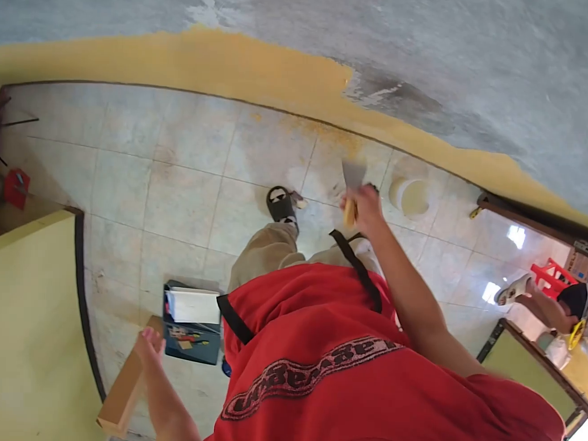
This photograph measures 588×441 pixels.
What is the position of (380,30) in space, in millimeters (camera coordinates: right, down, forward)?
(105, -235, 265)

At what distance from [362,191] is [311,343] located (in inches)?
16.41

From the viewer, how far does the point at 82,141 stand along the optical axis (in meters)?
1.261

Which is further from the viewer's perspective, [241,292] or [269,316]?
[241,292]

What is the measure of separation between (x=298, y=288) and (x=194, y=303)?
4.071ft

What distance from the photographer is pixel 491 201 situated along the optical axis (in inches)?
58.38

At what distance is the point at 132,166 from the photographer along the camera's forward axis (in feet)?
4.338

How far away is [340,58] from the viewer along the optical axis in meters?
0.398

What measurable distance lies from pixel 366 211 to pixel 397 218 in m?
0.976

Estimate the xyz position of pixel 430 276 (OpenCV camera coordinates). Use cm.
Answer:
(85.3, 34.4, 153.9)

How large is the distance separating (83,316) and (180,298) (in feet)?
3.424

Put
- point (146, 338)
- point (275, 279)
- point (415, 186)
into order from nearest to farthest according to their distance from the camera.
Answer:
point (275, 279), point (146, 338), point (415, 186)

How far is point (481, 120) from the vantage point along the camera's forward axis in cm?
41.5

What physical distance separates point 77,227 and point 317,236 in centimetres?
151.4

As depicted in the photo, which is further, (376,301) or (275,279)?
(275,279)

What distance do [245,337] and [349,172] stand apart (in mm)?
448

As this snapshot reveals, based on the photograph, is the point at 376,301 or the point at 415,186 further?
the point at 415,186

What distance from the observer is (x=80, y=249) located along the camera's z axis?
141.9 cm

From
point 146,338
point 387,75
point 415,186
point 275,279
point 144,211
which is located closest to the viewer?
point 387,75

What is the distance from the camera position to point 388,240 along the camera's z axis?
555mm

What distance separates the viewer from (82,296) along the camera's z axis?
152.1 cm

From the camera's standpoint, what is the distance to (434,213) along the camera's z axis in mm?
1467

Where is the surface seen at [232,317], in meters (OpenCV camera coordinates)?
(-0.100, 0.155, 0.416)
